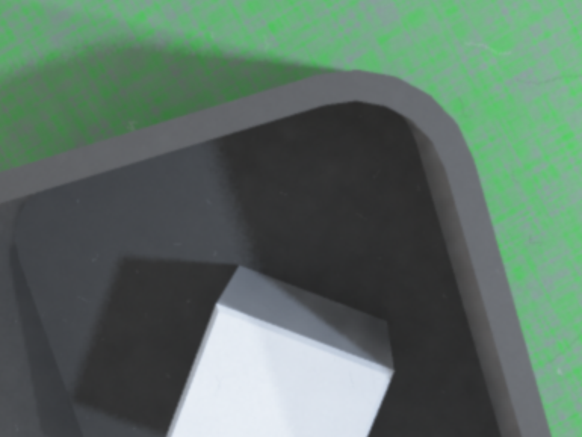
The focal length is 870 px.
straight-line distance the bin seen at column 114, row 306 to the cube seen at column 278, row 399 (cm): 6.7
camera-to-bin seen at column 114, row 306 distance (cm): 24.9
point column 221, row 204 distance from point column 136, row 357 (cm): 5.0
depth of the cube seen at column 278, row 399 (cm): 20.4
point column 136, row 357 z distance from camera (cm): 25.1
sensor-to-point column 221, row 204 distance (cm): 24.2
